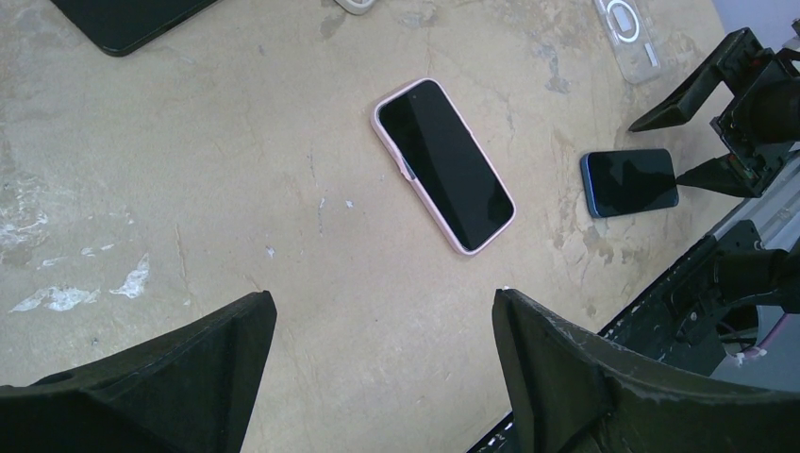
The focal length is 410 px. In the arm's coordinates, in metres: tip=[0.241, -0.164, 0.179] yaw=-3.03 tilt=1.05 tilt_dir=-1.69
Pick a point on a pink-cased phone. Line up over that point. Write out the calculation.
Pink-cased phone: at (444, 165)
Going straight down, the gripper lands at: (309, 298)
Error right in the picture: about 0.108 m
Error up in the picture: about 0.114 m
Picture right, in the arm's axes = (cos(yaw), sin(yaw)) = (cos(-3.03), sin(-3.03)) = (-0.994, -0.111)
Picture up, in the arm's axes = (-sin(yaw), cos(yaw)) = (0.111, -0.994)
Move = error right * picture right + error up * picture up = 0.108 * (-0.994, -0.111) + 0.114 * (0.111, -0.994) = (-0.095, -0.125) m
Goal = tip + move = (0.241, -0.164) + (-0.095, -0.125) = (0.146, -0.289) m
Distance to move = sqrt((-0.095)^2 + (-0.125)^2) = 0.157 m
Lined up before the move (within 0.02 m)? 0.157 >= 0.02, so no
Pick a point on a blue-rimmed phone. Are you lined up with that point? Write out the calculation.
Blue-rimmed phone: at (628, 183)
Going straight down, the gripper lands at: (309, 298)
Error right in the picture: about 0.342 m
Error up in the picture: about 0.127 m
Picture right, in the arm's axes = (cos(yaw), sin(yaw)) = (cos(-3.03), sin(-3.03)) = (-0.994, -0.111)
Picture up, in the arm's axes = (-sin(yaw), cos(yaw)) = (0.111, -0.994)
Move = error right * picture right + error up * picture up = 0.342 * (-0.994, -0.111) + 0.127 * (0.111, -0.994) = (-0.326, -0.164) m
Goal = tip + move = (0.241, -0.164) + (-0.326, -0.164) = (-0.085, -0.328) m
Distance to move = sqrt((-0.326)^2 + (-0.164)^2) = 0.365 m
Lined up (within 0.02 m)? 0.365 >= 0.02, so no
